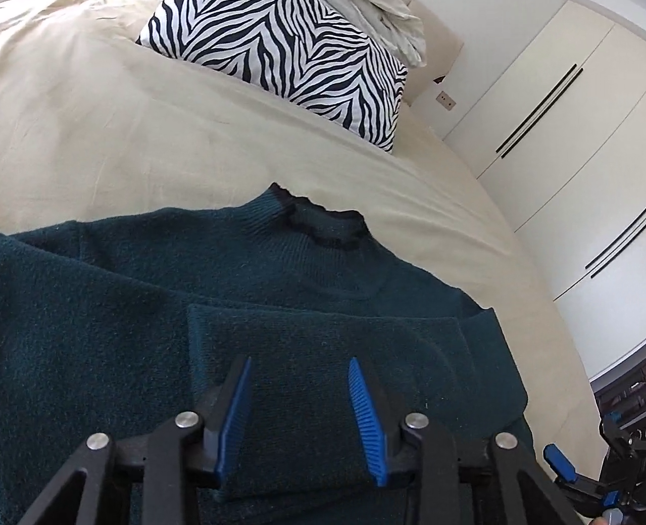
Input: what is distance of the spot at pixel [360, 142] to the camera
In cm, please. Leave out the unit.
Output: 60.0
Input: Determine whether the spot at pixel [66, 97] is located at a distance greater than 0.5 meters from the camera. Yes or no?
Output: no
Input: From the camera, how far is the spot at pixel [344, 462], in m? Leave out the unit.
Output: 0.155
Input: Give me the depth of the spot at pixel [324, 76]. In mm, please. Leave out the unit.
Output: 567
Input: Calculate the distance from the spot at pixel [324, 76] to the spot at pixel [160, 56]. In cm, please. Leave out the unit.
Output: 33.2
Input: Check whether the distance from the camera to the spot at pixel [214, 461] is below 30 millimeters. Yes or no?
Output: no
